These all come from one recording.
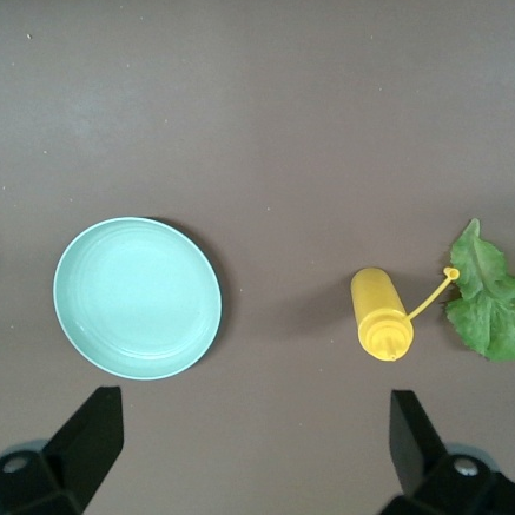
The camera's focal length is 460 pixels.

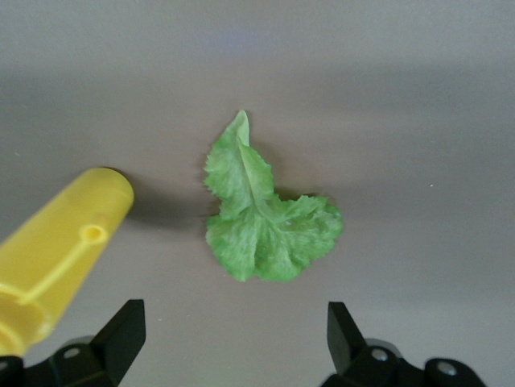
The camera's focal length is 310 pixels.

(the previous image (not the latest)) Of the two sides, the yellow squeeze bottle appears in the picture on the right.
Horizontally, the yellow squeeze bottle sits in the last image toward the left.
